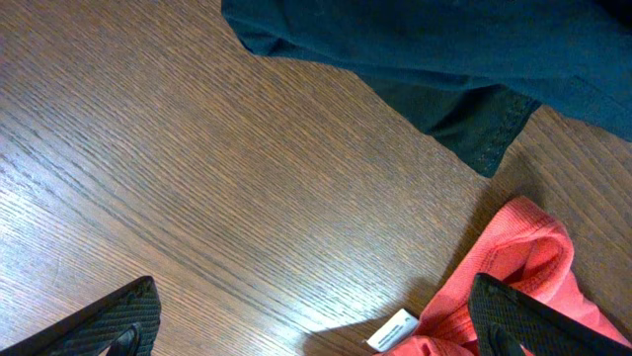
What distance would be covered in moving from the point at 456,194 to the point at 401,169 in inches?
1.44

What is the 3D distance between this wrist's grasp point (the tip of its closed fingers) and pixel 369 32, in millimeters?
82

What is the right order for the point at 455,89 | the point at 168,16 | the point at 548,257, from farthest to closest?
the point at 548,257 → the point at 168,16 → the point at 455,89

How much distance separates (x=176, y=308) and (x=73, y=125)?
0.379ft

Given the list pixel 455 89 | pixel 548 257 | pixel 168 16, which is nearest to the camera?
pixel 455 89

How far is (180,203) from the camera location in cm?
17.3

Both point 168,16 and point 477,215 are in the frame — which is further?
point 477,215

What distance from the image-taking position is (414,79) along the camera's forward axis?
11.8 cm

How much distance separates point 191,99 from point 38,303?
15.2 cm

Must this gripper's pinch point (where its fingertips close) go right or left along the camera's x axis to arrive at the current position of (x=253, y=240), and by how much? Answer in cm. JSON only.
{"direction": "left", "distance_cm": 3.5}

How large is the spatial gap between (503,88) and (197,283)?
18.5cm

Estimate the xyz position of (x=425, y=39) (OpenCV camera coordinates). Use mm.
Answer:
(34, -43, 100)

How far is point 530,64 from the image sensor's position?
102mm

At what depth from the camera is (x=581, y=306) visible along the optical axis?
199 millimetres

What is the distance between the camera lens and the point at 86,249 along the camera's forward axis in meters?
0.177

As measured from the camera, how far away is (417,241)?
0.189 meters

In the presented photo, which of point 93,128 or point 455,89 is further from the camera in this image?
point 93,128

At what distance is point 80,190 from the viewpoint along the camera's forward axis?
167 millimetres

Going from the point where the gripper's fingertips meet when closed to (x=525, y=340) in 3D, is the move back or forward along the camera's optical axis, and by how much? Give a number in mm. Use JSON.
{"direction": "back", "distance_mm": 24}

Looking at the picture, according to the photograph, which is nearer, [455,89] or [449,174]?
[455,89]

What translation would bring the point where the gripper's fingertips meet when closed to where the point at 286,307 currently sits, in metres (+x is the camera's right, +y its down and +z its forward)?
(-0.018, 0.045, 0.101)

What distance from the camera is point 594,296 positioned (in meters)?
0.210

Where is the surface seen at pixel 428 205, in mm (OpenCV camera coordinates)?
(63, 15, 183)

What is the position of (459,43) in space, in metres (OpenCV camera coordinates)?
(0.044, -0.042, 0.099)

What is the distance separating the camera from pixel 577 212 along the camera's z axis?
19.1 cm

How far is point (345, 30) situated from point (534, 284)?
0.548ft

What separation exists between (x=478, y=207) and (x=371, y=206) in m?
0.063
